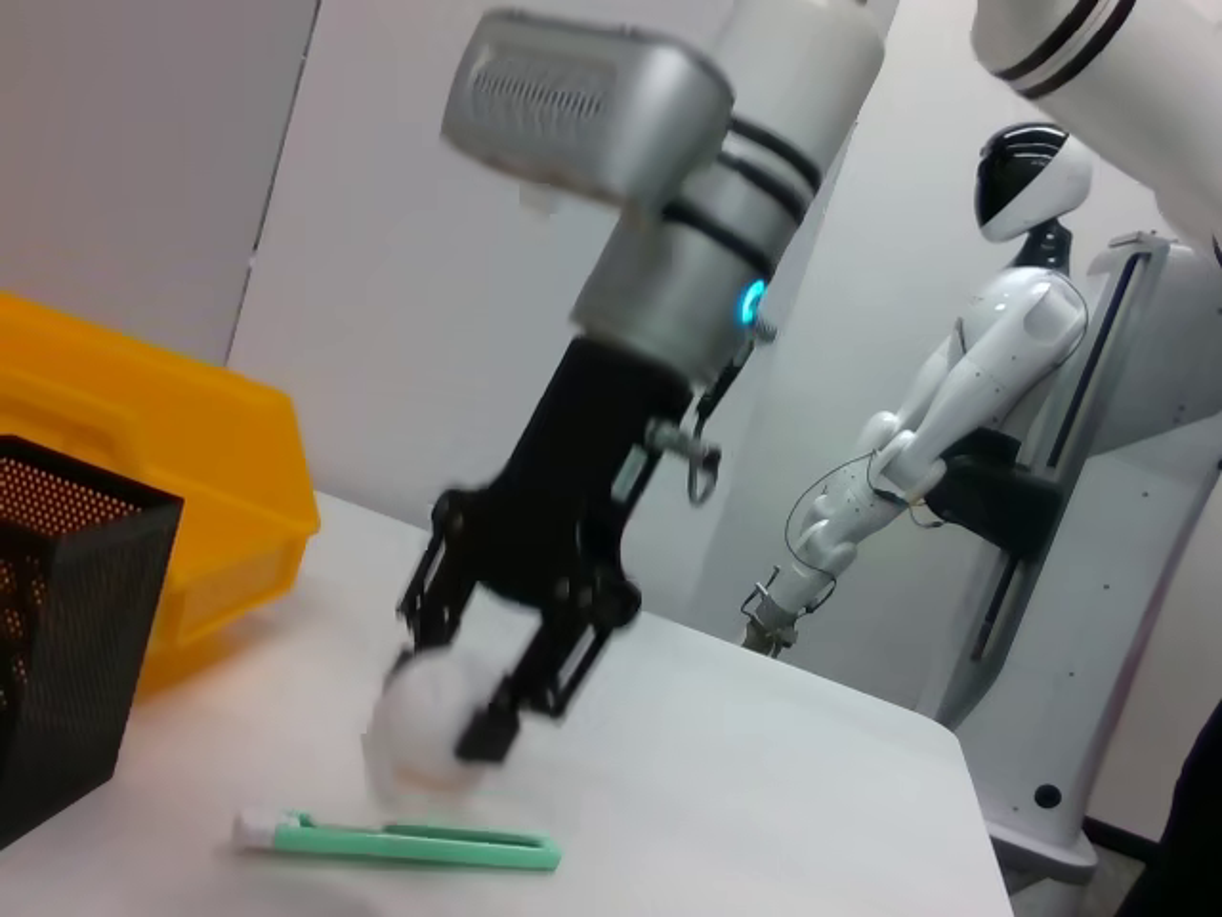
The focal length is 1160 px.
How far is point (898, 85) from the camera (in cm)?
256.0
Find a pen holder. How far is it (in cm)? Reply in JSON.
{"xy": [67, 612], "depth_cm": 36.0}
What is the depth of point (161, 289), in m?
0.79
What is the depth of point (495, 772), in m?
0.53
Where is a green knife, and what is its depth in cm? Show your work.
Location: (411, 841)
Opposite edges: (233, 827), (560, 859)
Apparent size = sqrt((560 - 233)^2 + (859 - 827)^2) = 329 px
True size: about 12.6 cm
Depth = focal length * true size / apparent size = 1160 * 12.6 / 329 = 44.4 cm
